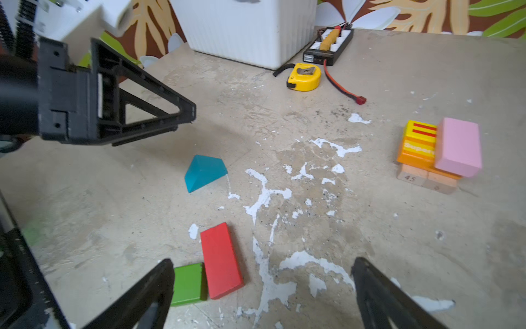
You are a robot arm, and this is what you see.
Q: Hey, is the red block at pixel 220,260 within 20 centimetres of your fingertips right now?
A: yep
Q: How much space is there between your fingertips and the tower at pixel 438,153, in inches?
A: approx. 8.4 inches
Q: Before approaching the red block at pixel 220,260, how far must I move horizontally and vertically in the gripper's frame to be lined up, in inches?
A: 1.5 inches to the left, 2.8 inches down
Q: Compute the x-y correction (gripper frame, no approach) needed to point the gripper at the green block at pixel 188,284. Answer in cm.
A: 6.7 centimetres to the left, 8.4 centimetres down
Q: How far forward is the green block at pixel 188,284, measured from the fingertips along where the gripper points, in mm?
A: approx. 45 millimetres
